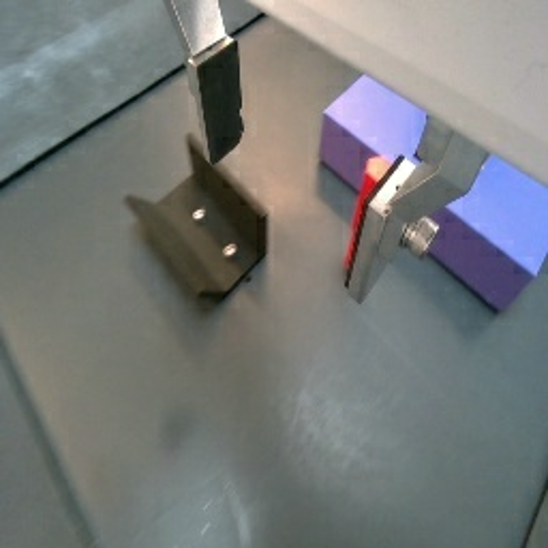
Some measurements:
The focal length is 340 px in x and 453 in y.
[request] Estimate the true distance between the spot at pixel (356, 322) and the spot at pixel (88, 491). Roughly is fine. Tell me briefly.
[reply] My estimate is 247 millimeters.
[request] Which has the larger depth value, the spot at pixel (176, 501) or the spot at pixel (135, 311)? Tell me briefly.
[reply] The more distant is the spot at pixel (135, 311).
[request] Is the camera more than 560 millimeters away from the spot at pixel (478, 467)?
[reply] No
